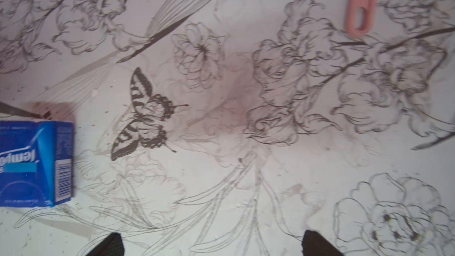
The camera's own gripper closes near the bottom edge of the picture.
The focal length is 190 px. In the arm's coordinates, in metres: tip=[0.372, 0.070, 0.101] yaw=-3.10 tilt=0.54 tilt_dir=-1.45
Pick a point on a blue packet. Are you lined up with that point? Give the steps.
Blue packet: at (34, 163)
Going straight down, the gripper lands at: (218, 198)
Offset right in the image ≈ -0.164 m
Offset up in the image ≈ 0.033 m
Image right, in the arm's axes = (cos(yaw), sin(yaw)) = (cos(-3.10), sin(-3.10)) = (-0.999, -0.042)
Image up, in the arm's axes = (-sin(yaw), cos(yaw)) = (0.042, -0.999)
Move = offset right * image right + offset up * image up = -0.164 * (-0.999, -0.042) + 0.033 * (0.042, -0.999) = (0.165, -0.026) m
Target = tip + move = (0.372, 0.070) + (0.165, -0.026) = (0.537, 0.044) m
Length of the move = sqrt(0.165^2 + (-0.026)^2) = 0.167 m
Lined up (within 0.02 m)? 0.167 >= 0.02, so no
